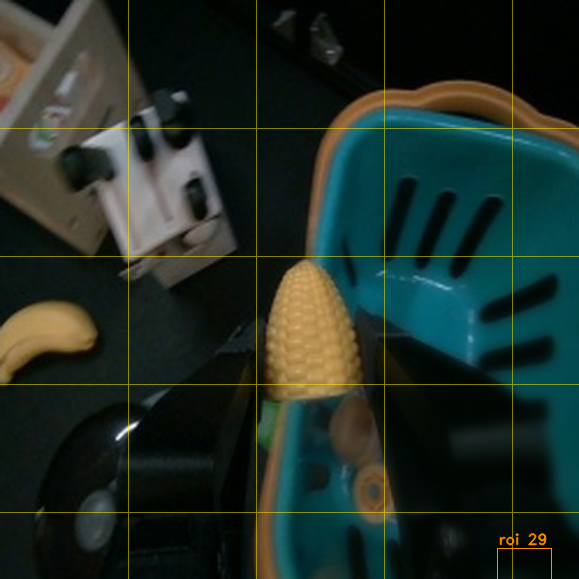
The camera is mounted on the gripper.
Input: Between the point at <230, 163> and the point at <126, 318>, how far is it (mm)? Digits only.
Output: 156
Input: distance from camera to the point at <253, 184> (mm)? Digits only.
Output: 375
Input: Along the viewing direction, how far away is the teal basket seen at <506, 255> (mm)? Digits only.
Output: 283
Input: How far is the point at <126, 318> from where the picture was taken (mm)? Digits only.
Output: 347
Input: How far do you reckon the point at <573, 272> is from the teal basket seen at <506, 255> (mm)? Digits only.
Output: 51
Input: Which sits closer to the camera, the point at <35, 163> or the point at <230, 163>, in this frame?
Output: point at <35, 163>
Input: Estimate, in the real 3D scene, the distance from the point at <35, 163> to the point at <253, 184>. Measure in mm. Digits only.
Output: 185
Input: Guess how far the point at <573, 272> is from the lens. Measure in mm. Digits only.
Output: 236
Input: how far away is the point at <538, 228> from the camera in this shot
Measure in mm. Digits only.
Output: 253
